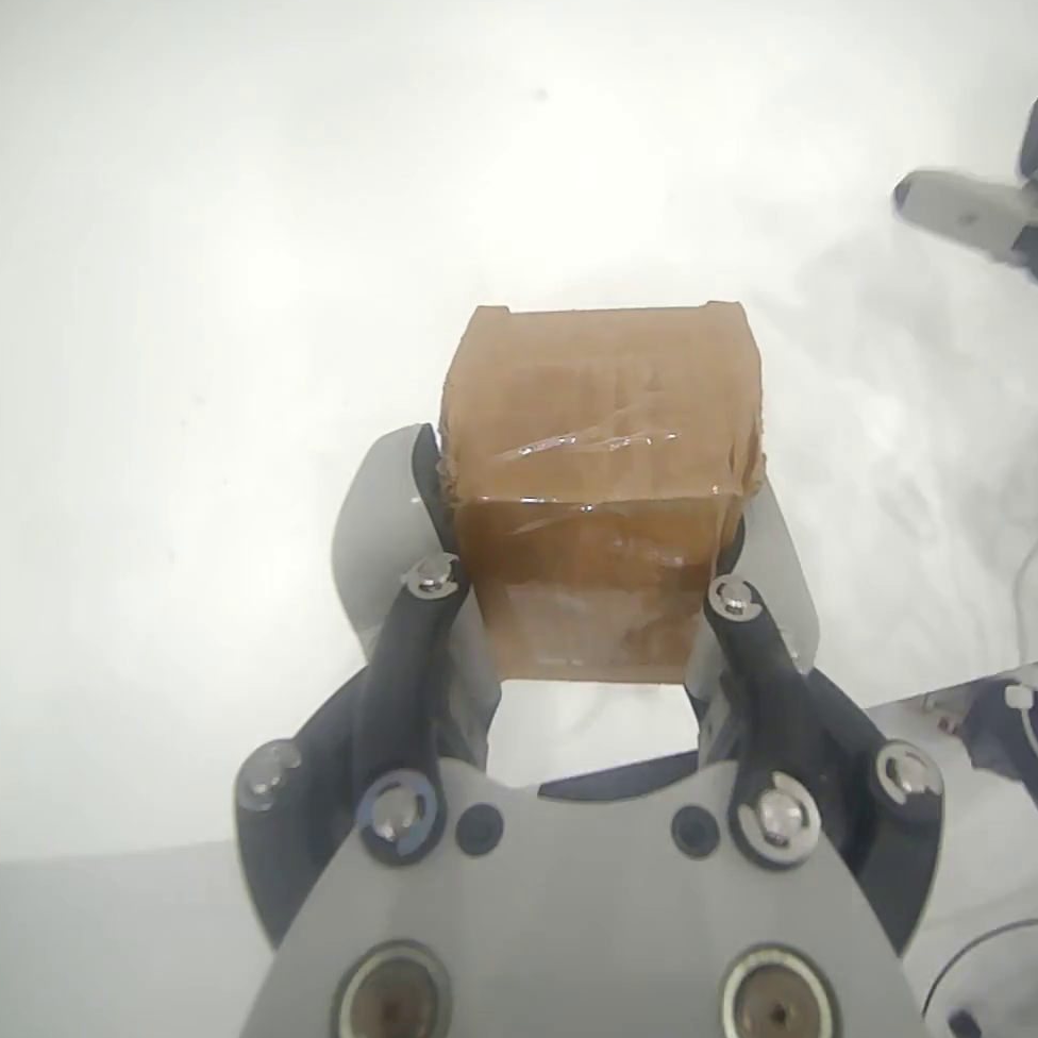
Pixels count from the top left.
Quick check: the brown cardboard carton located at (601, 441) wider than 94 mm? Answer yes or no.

no

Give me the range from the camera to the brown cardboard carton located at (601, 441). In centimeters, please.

10.3 cm

